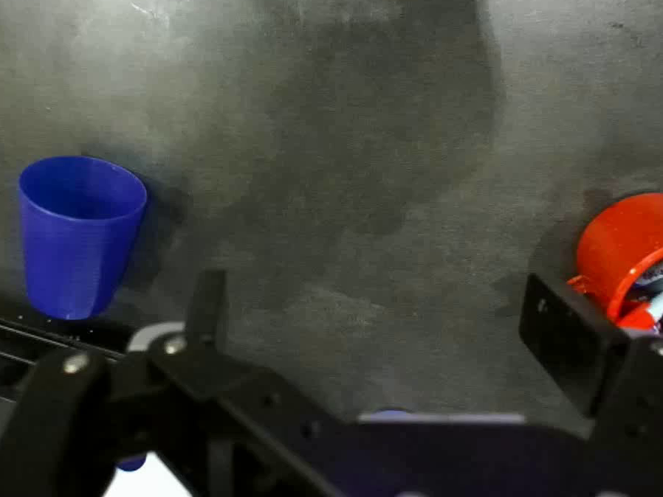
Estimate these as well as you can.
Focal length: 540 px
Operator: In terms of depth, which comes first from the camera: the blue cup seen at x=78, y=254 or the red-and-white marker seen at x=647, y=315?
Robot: red-and-white marker
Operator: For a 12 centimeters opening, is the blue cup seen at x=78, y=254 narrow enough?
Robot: yes
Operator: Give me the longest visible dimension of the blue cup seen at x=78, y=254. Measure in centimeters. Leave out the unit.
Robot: 12.2
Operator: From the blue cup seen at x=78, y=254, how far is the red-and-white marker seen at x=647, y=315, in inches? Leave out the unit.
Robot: 13.4
